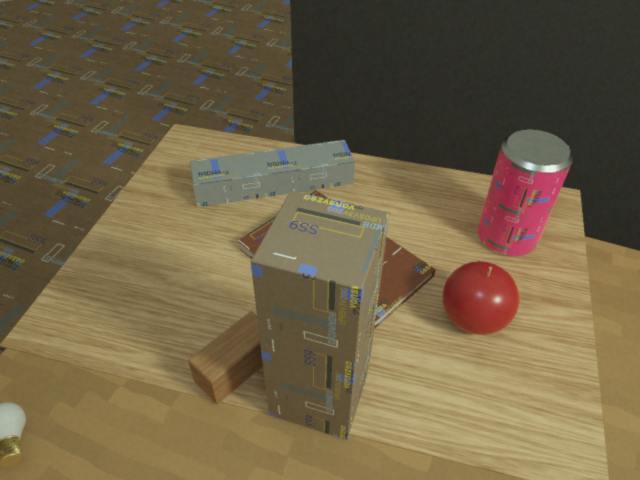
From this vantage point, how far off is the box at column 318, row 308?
around 34.1 centimetres

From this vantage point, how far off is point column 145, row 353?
around 50.9 centimetres

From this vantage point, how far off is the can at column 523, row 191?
around 53.2 centimetres

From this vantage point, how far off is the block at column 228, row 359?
around 46.1 centimetres

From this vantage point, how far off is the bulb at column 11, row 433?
around 43.4 centimetres

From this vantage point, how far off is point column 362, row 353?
around 40.6 centimetres

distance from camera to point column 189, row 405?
around 47.6 centimetres

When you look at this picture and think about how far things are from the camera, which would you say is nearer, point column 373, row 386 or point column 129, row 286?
point column 373, row 386

